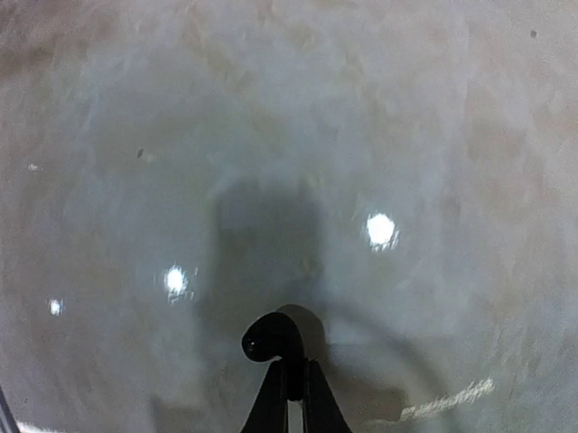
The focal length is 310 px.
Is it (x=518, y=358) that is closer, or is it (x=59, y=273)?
(x=518, y=358)

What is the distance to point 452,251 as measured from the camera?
97 millimetres

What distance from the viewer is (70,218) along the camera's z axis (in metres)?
0.114

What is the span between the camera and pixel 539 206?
0.306ft

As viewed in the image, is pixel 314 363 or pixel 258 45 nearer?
pixel 314 363

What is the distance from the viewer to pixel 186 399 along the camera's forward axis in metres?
0.103

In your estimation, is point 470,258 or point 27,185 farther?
point 27,185

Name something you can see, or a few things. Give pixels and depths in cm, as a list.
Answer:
- black earbud [270, 338]: 9.1 cm

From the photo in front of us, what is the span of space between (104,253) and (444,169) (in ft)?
0.444

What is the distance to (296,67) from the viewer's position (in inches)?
4.21

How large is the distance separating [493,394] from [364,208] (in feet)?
0.307

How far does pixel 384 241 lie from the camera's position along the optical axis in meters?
0.099

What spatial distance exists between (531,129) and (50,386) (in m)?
0.258

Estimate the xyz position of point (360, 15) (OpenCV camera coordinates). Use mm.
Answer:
(29, -82, 106)

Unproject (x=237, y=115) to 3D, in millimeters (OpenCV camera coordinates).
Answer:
(-20, -36, 108)

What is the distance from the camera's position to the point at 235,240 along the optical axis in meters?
0.105

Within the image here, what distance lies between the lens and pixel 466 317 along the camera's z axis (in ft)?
0.309

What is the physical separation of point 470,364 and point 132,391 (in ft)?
0.450
